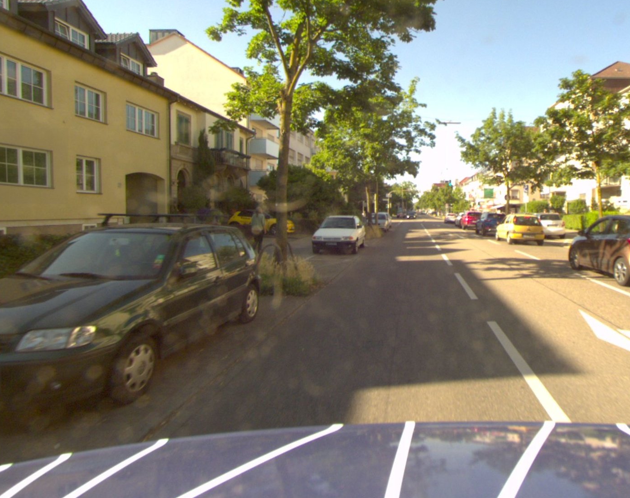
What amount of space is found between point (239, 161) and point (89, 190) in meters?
12.5

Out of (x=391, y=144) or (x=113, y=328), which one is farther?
(x=391, y=144)

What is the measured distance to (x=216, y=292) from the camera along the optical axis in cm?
501

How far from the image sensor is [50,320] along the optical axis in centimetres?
376

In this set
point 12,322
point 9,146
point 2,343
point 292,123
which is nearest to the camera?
point 2,343

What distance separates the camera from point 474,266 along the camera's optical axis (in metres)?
11.4

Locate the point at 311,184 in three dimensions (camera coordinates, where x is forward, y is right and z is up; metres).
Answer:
(29.47, 0.06, 4.53)

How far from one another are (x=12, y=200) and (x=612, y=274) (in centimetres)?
1849

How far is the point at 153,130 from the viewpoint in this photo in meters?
23.9

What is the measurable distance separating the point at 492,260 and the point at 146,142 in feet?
60.4

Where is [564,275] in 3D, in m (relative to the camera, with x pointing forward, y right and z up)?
(9.32, 6.28, -0.73)

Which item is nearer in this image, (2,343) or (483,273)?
(2,343)

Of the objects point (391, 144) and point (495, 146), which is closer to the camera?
point (391, 144)

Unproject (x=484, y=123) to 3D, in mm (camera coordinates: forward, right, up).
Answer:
(31297, 14058, 10310)

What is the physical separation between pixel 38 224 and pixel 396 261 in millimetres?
13188

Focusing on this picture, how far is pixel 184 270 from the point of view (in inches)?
199

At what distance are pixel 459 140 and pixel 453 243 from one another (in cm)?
1606

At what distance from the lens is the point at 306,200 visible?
2933 centimetres

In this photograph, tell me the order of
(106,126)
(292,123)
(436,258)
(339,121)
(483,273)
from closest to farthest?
1. (292,123)
2. (483,273)
3. (339,121)
4. (436,258)
5. (106,126)

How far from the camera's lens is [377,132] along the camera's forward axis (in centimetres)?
2256

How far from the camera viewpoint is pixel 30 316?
3.84 m

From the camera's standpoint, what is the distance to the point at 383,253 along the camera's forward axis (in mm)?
16005

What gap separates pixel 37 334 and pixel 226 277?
2174mm
